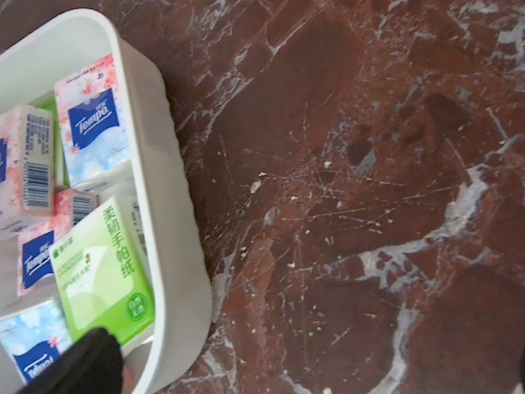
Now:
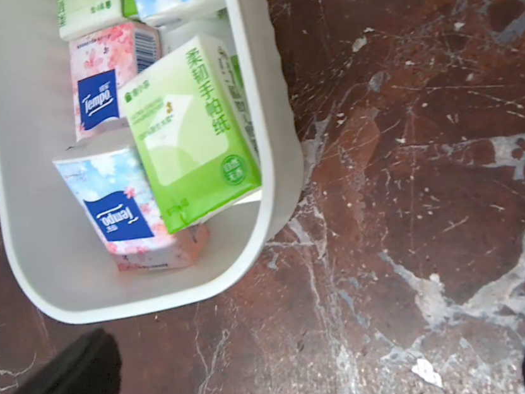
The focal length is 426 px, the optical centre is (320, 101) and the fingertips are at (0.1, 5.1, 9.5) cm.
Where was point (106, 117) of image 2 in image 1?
[44, 274]
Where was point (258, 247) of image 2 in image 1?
[154, 375]
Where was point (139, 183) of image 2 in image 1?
[61, 331]
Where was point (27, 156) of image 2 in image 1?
out of view
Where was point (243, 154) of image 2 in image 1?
[146, 291]
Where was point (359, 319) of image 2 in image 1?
out of view
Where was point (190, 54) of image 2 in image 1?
[106, 211]
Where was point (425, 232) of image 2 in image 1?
[316, 347]
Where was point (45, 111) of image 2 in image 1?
out of view
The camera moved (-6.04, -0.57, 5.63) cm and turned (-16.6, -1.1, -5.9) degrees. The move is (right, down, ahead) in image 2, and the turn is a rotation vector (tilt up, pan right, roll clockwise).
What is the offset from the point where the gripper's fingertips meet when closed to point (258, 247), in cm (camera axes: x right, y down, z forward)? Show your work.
In image 1: (154, 375)
Lens distortion: small
With the camera's turn undone = (154, 375) rotated by (16.6, 1.1, 5.9) degrees = (165, 208)
Shift in x = 165 − 258 = -93 px
Pixels from centre = 165 − 320 = -155 px
Depth = (focal length × move right − pixels from centre × move ahead) ÷ shift = (426 × (-6.04) − (-155) × 5.63) ÷ (-93) = (-2573.04 − (-872.65)) ÷ (-93) = -1700.39 ÷ (-93) = 18.3 cm
Right of the camera ≈ -2.7 cm
Down from the camera ≈ 5.8 cm
From the fingertips = (right, down, depth) − fingertips = (-2.7, 5.8, 18.3) − (0.1, 5.1, 9.5) = (-2.8, 0.7, 8.8) cm
Between the fingers? no
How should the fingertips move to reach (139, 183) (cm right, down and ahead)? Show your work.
In image 1: (61, 331)
Lens distortion: small
With the camera's turn undone = (61, 331) rotated by (16.6, 1.1, 5.9) degrees = (82, 165)
Shift in x = 82 − 139 = -57 px
Pixels from centre = 82 − 320 = -238 px
Depth = (focal length × move right − pixels from centre × move ahead) ÷ shift = (426 × (-6.04) − (-238) × 5.63) ÷ (-57) = (-2573.04 − (-1339.94)) ÷ (-57) = -1233.1 ÷ (-57) = 21.6 cm
Right of the camera ≈ -9.2 cm
Down from the camera ≈ 3.8 cm
From the fingertips = (right, down, depth) − fingertips = (-9.2, 3.8, 21.6) − (0.1, 5.1, 9.5) = (-9.3, -1.3, 12.1) cm
Between the fingers? no
